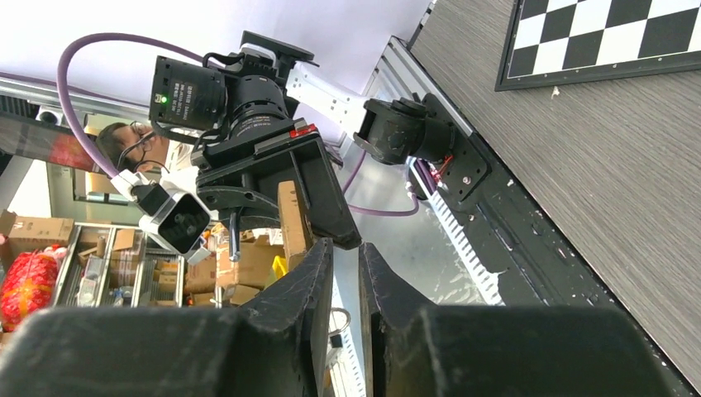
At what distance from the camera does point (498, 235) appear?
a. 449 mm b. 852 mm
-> a. 449 mm
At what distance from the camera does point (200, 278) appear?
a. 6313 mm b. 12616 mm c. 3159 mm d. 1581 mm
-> c. 3159 mm
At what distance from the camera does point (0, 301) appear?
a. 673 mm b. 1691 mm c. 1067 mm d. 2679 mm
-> d. 2679 mm
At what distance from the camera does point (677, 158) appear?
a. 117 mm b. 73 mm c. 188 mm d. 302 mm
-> d. 302 mm
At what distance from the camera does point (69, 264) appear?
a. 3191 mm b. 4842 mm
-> a. 3191 mm
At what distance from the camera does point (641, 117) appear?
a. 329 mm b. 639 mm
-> a. 329 mm
